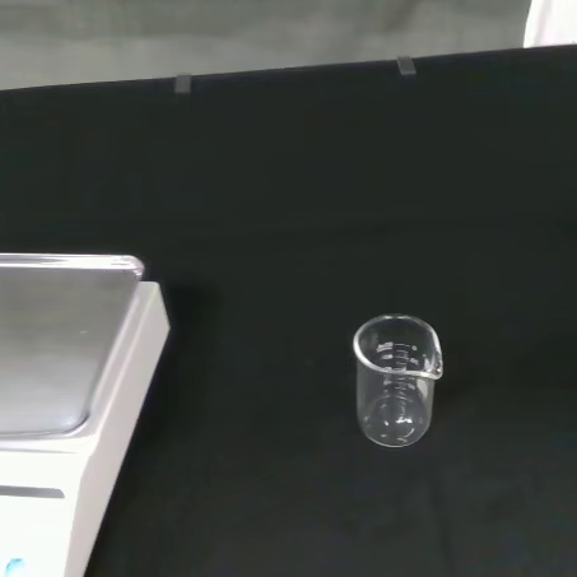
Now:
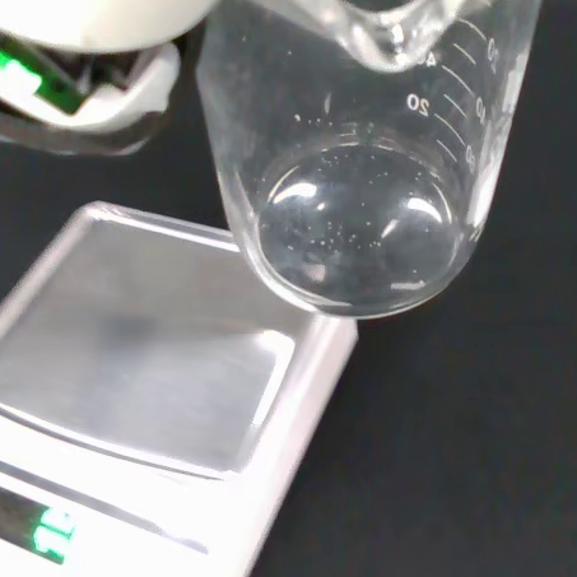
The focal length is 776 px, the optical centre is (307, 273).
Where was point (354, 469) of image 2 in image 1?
[184, 429]
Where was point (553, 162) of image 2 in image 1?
[307, 184]
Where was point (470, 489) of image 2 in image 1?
[282, 422]
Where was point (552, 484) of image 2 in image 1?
[343, 404]
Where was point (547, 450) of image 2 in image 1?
[336, 381]
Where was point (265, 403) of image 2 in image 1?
[97, 372]
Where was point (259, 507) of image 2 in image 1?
[104, 462]
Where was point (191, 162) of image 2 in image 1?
out of view
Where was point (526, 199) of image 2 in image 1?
[291, 212]
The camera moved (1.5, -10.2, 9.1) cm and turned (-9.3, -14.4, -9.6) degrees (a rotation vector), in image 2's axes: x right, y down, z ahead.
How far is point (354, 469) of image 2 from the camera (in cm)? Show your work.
Match in image 1: (184, 429)
Lens distortion: small
Without the rotation = (184, 429) rotated by (9.3, 14.4, 9.6) degrees = (367, 294)
Parallax in y = 294 − 469 = -175 px
Pixels from centre = 294 − 273 = 21 px
Depth = (focal length × move down − pixels from centre × move ahead) ÷ parallax = (776 × (-10.2) − 21 × 9.1) ÷ (-175) = (-7915.2 − 191.1) ÷ (-175) = -8106.3 ÷ (-175) = 46.3 cm
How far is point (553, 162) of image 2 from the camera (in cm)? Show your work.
Match in image 1: (307, 184)
Lens distortion: small
Without the rotation = (307, 184) rotated by (9.3, 14.4, 9.6) degrees = (536, 66)
Parallax in y = 66 − 162 = -96 px
Pixels from centre = 66 − 273 = -207 px
Depth = (focal length × move down − pixels from centre × move ahead) ÷ parallax = (776 × (-10.2) − (-207) × 9.1) ÷ (-96) = (-7915.2 − (-1883.7)) ÷ (-96) = -6031.5 ÷ (-96) = 62.8 cm
